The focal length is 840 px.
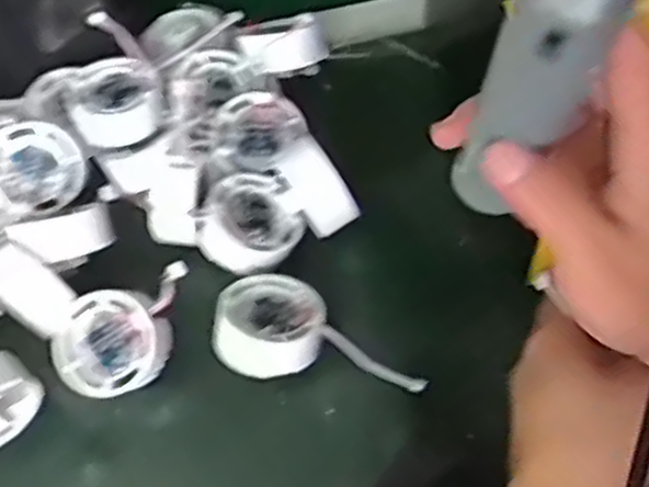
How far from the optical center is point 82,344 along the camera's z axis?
0.44 meters

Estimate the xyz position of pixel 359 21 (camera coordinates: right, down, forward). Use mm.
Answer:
(23, -146, 553)

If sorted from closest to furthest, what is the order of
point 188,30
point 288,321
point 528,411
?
1. point 528,411
2. point 288,321
3. point 188,30

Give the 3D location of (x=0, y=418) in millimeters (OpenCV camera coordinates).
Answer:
(-165, 89, 426)

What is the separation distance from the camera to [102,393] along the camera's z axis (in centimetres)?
43.9

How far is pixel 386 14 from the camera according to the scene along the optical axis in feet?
1.78

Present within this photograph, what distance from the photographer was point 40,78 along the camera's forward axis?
1.731ft

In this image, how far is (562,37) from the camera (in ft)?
0.77

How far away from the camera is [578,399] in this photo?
0.35 m

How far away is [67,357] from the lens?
445 millimetres

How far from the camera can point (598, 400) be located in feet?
1.10

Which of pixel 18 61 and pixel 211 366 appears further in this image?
pixel 18 61

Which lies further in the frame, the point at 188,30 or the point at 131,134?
the point at 188,30

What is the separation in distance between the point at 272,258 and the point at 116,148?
0.388 feet

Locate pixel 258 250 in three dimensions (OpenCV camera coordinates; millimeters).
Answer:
(-37, 4, 465)

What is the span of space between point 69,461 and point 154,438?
0.05m

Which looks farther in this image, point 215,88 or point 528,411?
point 215,88

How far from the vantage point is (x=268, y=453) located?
439 mm

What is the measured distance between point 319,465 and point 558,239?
0.20 meters

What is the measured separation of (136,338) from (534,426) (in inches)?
8.03

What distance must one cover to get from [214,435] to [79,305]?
10.0cm

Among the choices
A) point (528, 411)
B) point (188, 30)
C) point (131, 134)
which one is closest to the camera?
point (528, 411)

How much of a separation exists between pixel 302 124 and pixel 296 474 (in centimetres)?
20.0
